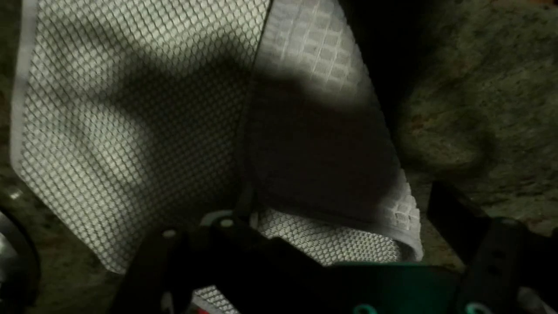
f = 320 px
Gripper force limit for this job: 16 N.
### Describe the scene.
A pale, waffle-textured cloth lies partly folded over on a dark, mottled surface. Dark gripper parts reach in from the bottom edge, and a shadow falls across the cloth. The lighting is dim, and part of a shiny round object shows at the left edge.

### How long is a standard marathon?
About 42.2 kilometres

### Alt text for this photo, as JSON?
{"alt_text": "Dim close-up of a pale textured cloth, partly folded over, on a mottled stone-like surface with dark gripper parts at the bottom edge"}

### Estimate the distance from the camera to the grey-white towel located at (196, 130). Roughly is fine.
~29 cm

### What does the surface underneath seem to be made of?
It seems to be made of mottled stone, such as granite.

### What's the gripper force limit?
16 N

